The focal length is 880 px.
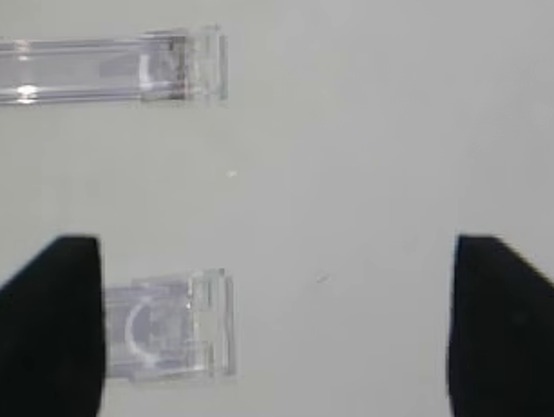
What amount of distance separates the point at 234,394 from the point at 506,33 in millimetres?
209

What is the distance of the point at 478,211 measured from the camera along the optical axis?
34.7 centimetres

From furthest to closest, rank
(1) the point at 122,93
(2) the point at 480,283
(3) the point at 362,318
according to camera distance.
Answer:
(1) the point at 122,93, (3) the point at 362,318, (2) the point at 480,283

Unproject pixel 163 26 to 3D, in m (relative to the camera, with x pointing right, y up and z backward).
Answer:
(-0.051, 0.082, -0.393)

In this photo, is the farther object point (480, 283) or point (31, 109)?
point (31, 109)

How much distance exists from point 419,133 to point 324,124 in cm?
3.9

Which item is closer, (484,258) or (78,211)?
(484,258)

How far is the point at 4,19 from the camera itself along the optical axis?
39.0 centimetres

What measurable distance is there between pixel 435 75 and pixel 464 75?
13 millimetres

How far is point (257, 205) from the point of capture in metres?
0.34

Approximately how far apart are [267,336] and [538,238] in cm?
11.2

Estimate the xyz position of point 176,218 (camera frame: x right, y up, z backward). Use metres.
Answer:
(-0.038, -0.004, -0.338)

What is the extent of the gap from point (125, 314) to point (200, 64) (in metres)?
0.12

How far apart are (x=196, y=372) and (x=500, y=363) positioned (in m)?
0.21

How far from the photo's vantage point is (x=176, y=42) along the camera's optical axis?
1.268 feet

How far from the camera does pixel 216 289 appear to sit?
322 millimetres

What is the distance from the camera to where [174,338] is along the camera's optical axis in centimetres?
31.3

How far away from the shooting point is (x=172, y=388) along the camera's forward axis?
0.30m

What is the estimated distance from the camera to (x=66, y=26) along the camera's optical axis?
39.0 centimetres

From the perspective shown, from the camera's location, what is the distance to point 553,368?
8.9 centimetres

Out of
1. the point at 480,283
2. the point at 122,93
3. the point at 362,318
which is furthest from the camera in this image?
the point at 122,93

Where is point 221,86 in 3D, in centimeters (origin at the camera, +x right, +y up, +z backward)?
(-2.4, 5.2, -37.3)
